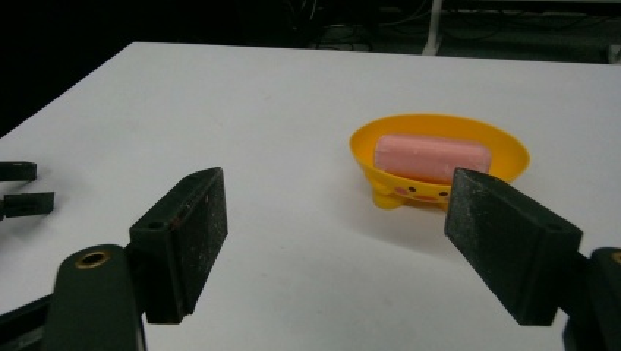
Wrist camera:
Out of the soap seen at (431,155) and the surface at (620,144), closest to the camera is the soap seen at (431,155).
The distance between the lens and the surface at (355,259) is 0.25 m.
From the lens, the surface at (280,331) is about 0.23 m away.
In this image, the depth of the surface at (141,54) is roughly 0.58 m.
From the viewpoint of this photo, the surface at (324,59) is 0.46 m away.
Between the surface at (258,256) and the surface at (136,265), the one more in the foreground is the surface at (136,265).
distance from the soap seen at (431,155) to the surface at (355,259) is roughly 0.10 m
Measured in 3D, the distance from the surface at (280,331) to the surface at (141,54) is 0.56 m.
